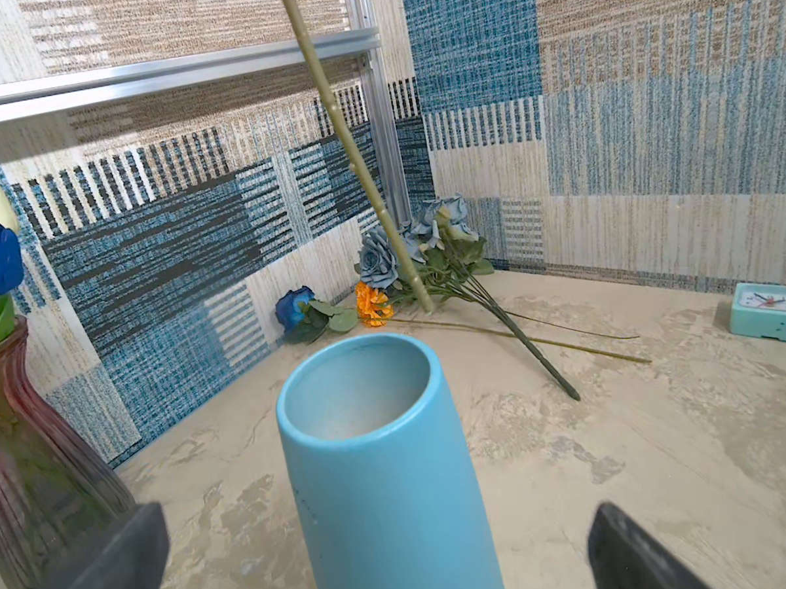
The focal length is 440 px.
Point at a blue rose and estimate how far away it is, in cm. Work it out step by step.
Pixel: (377, 261)
Opposite edges: (373, 229), (380, 289)
Size in the image = sqrt((380 - 373)^2 + (289 - 229)^2) = 60 px
Actual size: about 8.3 cm
Depth = focal length * actual size / size in the image = 440 * 8.3 / 60 = 60.9 cm
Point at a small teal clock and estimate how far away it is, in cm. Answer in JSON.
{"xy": [770, 307], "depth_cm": 45.7}
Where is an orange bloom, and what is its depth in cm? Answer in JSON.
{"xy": [373, 315], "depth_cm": 66.0}
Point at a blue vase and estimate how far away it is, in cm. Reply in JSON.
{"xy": [386, 487], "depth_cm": 15.4}
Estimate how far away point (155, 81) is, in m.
0.497
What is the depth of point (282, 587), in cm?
34.3
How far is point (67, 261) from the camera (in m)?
0.500
